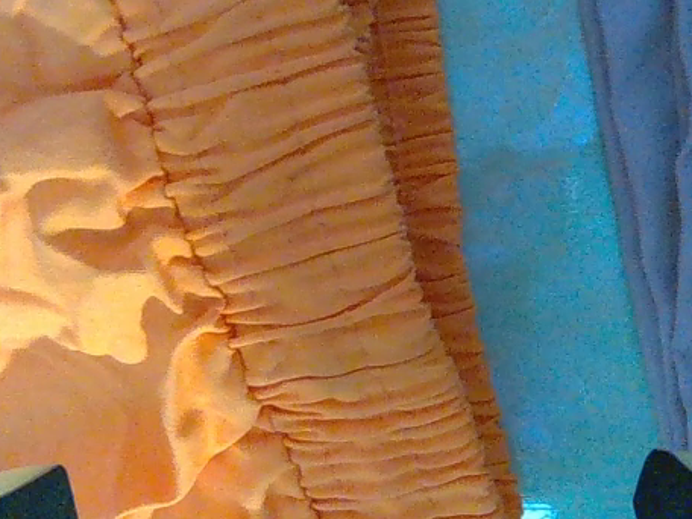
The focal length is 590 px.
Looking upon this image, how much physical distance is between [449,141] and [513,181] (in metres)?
0.018

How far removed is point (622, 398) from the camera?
0.464ft

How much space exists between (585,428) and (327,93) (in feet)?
0.335

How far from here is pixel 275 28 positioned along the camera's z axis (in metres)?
0.102

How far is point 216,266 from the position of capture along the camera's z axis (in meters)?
0.112

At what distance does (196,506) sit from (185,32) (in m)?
0.105

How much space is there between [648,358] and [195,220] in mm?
108

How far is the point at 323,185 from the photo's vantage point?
0.354ft

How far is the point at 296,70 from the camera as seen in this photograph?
104mm

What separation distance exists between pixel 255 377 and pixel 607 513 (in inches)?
3.77

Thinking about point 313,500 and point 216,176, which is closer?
point 216,176

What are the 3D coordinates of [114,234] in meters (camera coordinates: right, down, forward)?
(-0.043, -0.005, 0.110)

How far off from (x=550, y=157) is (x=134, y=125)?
9.2 centimetres

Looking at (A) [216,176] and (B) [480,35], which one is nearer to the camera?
(A) [216,176]

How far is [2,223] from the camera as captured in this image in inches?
4.48

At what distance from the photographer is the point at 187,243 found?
0.113m

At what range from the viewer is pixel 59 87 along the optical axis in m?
0.111

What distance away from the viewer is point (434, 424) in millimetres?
120

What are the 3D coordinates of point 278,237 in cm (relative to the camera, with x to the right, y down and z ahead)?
(-1.3, -0.4, 11.0)

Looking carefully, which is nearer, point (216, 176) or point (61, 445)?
point (216, 176)

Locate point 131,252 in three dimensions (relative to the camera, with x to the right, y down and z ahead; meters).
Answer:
(-0.040, -0.001, 0.111)
